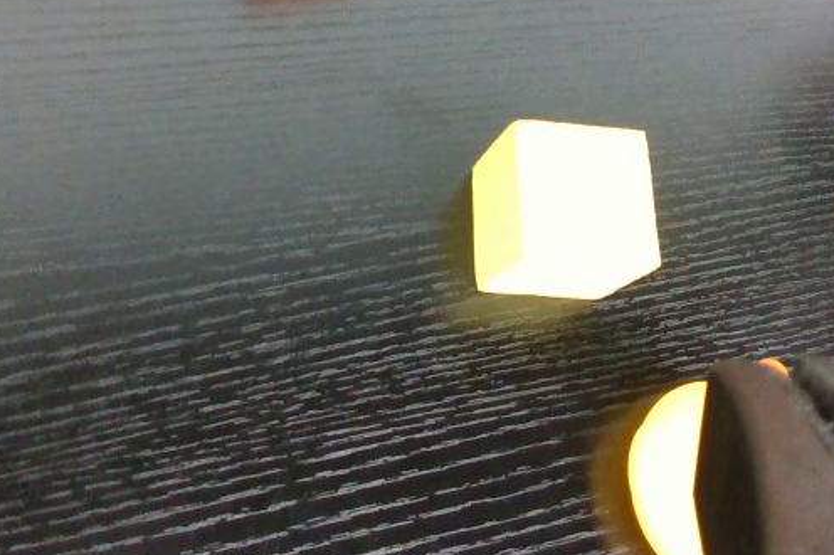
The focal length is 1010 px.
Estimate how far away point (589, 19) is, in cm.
32.3
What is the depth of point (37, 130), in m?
0.267
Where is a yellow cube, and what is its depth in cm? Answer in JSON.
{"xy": [564, 197], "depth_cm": 25.4}
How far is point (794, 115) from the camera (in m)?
0.327
